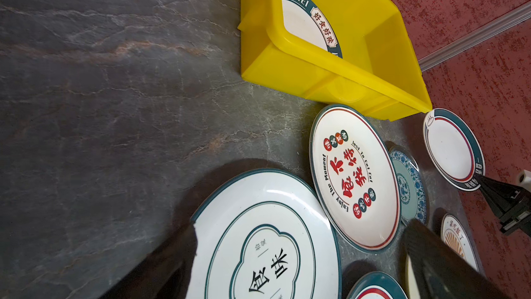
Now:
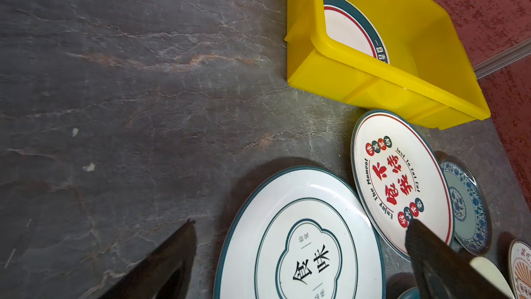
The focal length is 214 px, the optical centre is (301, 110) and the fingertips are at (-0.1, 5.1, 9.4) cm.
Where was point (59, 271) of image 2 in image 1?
out of view
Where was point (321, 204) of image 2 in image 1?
[279, 206]
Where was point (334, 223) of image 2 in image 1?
[292, 224]
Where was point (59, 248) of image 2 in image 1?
out of view
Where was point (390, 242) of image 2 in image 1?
[344, 234]
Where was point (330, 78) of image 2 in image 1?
[288, 73]
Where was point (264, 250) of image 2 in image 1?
[216, 266]
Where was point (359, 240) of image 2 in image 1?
[317, 238]
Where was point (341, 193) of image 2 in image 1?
[299, 195]
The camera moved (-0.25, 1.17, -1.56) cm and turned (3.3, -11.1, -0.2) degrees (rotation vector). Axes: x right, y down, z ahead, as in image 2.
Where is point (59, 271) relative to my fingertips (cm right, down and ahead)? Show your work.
In image 1: out of view, so can't triangulate
Depth by eye ≈ 13.8 cm
Right of the camera ≈ -15.7 cm
Down from the camera ≈ 9.7 cm
From the fingertips = (right, down, depth) - fingertips = (-15.7, 9.7, 13.8) - (-0.1, 5.1, 9.4) = (-15.6, 4.6, 4.4) cm
Between the fingers? no
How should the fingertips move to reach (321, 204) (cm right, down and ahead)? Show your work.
In image 1: (279, 206)
Lens distortion: small
Without the rotation = (279, 206) rotated by (-3.3, 11.1, 0.2) degrees = (320, 221)
Disparity in y = 221 - 204 = 17 px
Pixels from centre = 221 - 110 = 111 px
Depth = (focal length × move down - pixels from centre × move ahead) / disparity = (214 × 1.17 - 111 × (-1.56)) / 17 = (250.38 - (-173.16)) / 17 = 423.54 / 17 = 24.9 cm
Right of the camera ≈ 2.3 cm
Down from the camera ≈ 10.1 cm
From the fingertips = (right, down, depth) - fingertips = (2.3, 10.1, 24.9) - (-0.1, 5.1, 9.4) = (2.4, 5.0, 15.5) cm
Between the fingers? no
